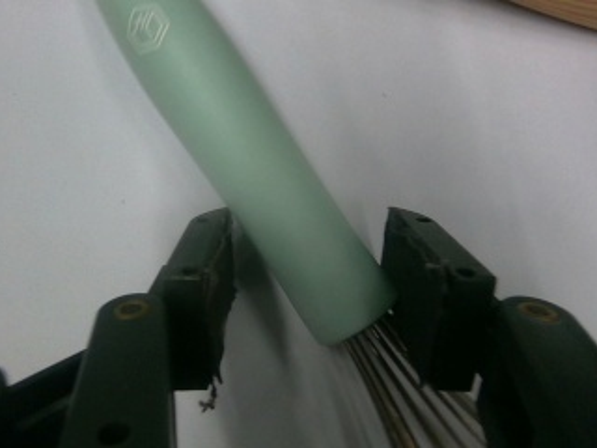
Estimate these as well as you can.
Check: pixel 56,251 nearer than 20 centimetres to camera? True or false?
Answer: True
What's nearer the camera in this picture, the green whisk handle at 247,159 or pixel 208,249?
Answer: Pixel 208,249
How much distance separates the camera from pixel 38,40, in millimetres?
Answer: 109 millimetres
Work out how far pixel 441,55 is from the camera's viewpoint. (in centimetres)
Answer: 12.7 centimetres
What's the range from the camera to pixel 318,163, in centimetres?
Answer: 11.8 centimetres
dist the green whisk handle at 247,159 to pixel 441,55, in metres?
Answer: 0.071 metres
